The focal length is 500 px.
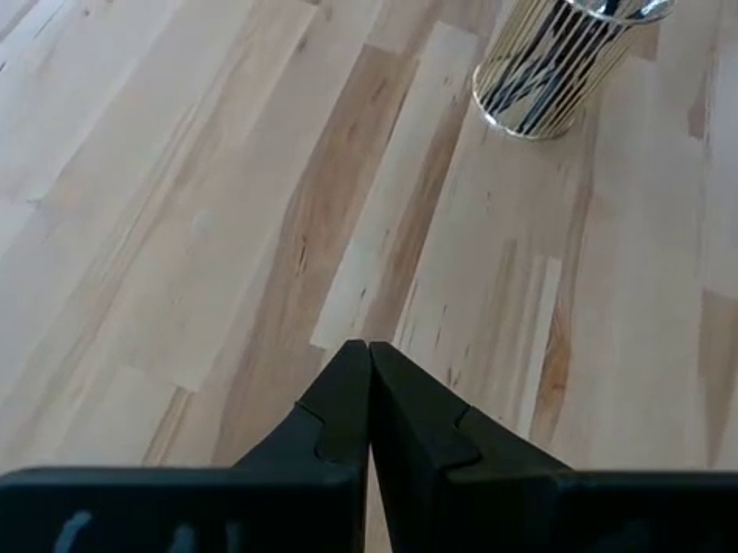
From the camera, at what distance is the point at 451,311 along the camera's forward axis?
305 mm

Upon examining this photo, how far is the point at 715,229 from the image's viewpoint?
1.203ft

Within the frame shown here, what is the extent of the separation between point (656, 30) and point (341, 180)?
0.317 m

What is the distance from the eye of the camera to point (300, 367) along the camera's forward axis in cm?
27.4

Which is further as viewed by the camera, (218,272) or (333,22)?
(333,22)

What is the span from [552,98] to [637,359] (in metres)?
0.171

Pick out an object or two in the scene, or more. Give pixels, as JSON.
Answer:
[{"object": "wire holder", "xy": [553, 62]}]

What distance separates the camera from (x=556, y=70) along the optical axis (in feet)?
1.038

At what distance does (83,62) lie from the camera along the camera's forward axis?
12.68 inches

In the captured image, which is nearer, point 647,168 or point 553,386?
point 553,386

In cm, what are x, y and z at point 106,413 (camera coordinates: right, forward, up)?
(-13.4, 24.5, -7.0)

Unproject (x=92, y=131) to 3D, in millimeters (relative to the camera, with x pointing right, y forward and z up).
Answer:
(-175, 304, 92)

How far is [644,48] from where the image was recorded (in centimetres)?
42.8

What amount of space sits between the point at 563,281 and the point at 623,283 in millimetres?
42

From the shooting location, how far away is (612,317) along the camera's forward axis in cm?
32.4

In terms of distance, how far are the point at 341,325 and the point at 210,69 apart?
20.1 centimetres

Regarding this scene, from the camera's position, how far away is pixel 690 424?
306mm

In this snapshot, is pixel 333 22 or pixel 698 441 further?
pixel 333 22
